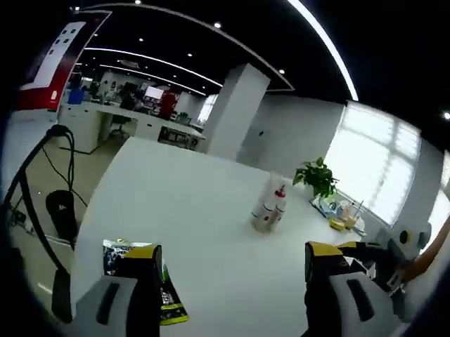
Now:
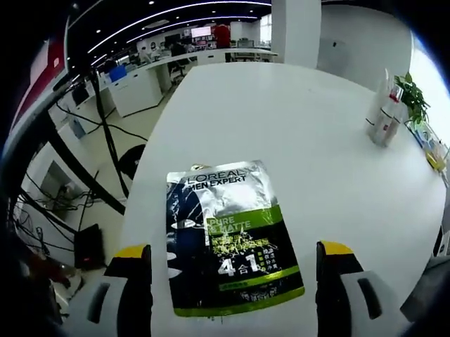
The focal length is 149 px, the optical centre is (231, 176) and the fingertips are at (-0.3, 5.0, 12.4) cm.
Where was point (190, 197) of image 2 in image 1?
[117, 258]
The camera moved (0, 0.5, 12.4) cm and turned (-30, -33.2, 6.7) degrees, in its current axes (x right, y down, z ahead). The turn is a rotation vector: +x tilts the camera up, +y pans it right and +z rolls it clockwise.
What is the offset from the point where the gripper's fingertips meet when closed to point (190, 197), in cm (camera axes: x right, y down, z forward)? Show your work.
In image 1: (117, 258)
Lens distortion: too large to triangulate
Depth by eye ≈ 14.8 cm
Right of the camera = (x - centre x) * depth / focal length = (190 - 231) * 14.8 / 149 = -4.1 cm
Down from the camera = (y - centre y) * depth / focal length = (197 - 176) * 14.8 / 149 = 2.1 cm
From the fingertips = (right, down, depth) - fingertips = (-4.1, 2.1, 14.8) - (-0.3, 5.0, 12.4) = (-3.8, -2.9, 2.4) cm
Is that point where the fingertips would close? no
